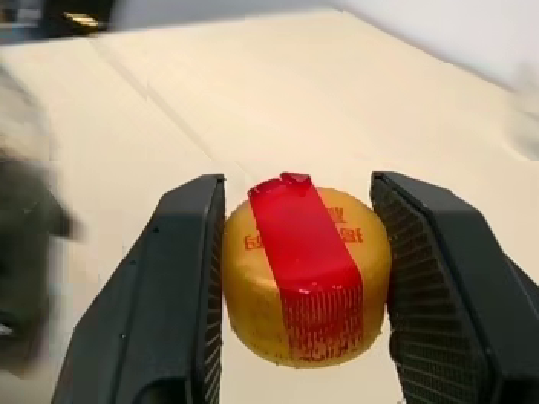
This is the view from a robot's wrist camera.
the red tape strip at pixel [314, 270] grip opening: 11 mm
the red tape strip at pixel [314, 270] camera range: 80 mm
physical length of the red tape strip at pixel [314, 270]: 30 mm
